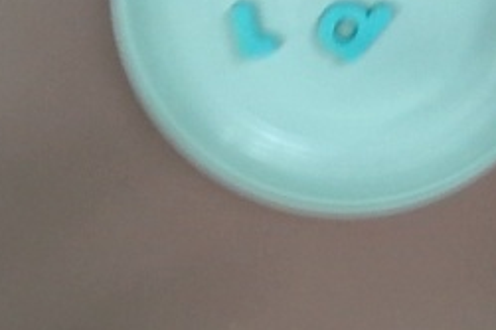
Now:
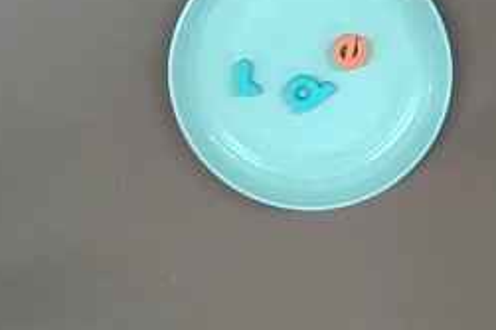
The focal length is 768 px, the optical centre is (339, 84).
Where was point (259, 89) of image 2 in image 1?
[277, 41]
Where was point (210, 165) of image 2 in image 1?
[231, 173]
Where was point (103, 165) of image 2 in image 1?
[77, 205]
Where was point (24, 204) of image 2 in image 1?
out of view
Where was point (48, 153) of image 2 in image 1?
out of view
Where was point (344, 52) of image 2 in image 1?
out of view
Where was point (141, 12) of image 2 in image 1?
out of view
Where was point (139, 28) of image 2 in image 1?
out of view
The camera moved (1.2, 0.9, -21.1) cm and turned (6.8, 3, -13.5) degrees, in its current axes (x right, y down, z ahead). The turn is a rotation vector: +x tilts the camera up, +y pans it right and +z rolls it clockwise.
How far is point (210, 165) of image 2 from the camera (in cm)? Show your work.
Same point in image 1: (231, 173)
Lens distortion: small
With the camera's turn undone = (231, 173) rotated by (-6.8, -3, 13.5) degrees = (158, 234)
Disparity in y = 234 − 165 = 69 px
Pixels from centre = 234 − 84 = 150 px
Depth = (focal length × move down − pixels from centre × move ahead) ÷ disparity = (768 × 0.9 − 150 × (-21.1)) ÷ 69 = (691.2 − (-3165)) ÷ 69 = 3856.2 ÷ 69 = 55.9 cm
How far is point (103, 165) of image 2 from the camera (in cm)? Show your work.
Same point in image 1: (77, 205)
Lens distortion: small
With the camera's turn undone = (77, 205) rotated by (-6.8, -3, 13.5) degrees = (-8, 230)
Disparity in x = -8 − 103 = -111 px
Pixels from centre = -8 − 339 = -347 px
Depth = (focal length × move right − pixels from centre × move ahead) ÷ disparity = (768 × 1.2 − (-347) × (-21.1)) ÷ (-111) = (921.6 − 7321.7) ÷ (-111) = -6400.1 ÷ (-111) = 57.7 cm
